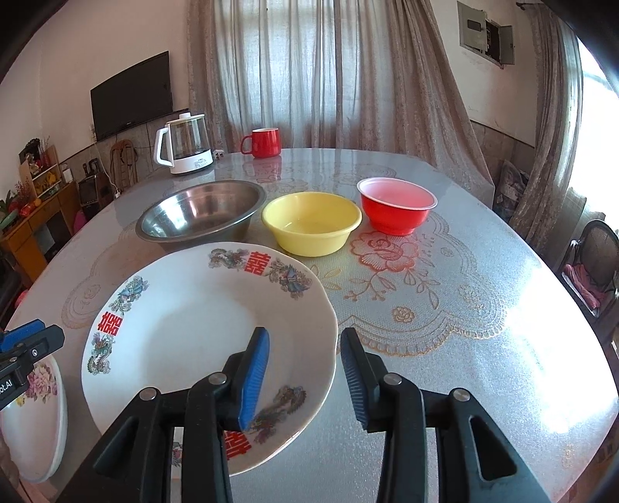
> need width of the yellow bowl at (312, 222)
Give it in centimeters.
10.1 cm
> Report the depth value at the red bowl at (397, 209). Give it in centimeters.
26.3 cm
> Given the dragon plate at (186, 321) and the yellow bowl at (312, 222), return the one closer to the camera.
the dragon plate
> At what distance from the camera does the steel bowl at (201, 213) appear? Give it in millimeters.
321 mm
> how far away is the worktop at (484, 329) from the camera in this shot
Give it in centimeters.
18.2 cm
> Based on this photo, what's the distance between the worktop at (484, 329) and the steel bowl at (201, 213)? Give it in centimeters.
38.6 cm
